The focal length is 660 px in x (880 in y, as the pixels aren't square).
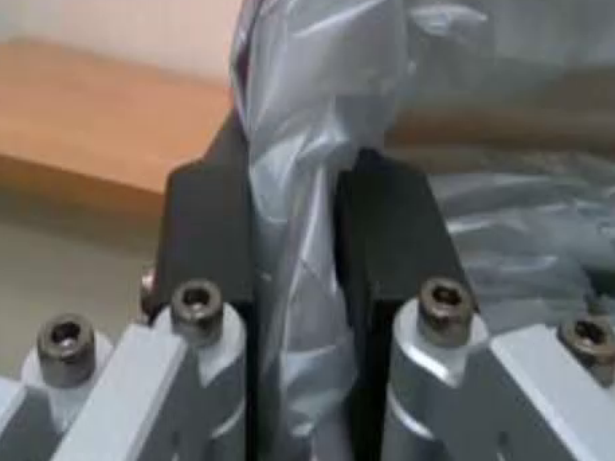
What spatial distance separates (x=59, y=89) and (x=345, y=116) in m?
0.388

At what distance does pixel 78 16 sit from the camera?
2.046ft

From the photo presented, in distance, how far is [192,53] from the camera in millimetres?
645

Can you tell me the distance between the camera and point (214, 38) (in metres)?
0.644

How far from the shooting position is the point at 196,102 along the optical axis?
0.528 metres

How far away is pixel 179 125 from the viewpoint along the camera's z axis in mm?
443

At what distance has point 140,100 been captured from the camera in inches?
19.08

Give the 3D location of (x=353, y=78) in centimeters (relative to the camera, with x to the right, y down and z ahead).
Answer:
(0.8, -2.1, 12.4)

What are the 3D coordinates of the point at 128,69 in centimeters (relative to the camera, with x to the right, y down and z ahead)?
(-16.7, -11.2, 59.2)

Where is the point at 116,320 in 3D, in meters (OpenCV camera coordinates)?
(-0.102, 0.036, 0.346)

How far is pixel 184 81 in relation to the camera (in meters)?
0.603

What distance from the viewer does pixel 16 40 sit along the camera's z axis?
0.590 meters

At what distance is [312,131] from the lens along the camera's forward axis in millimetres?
121
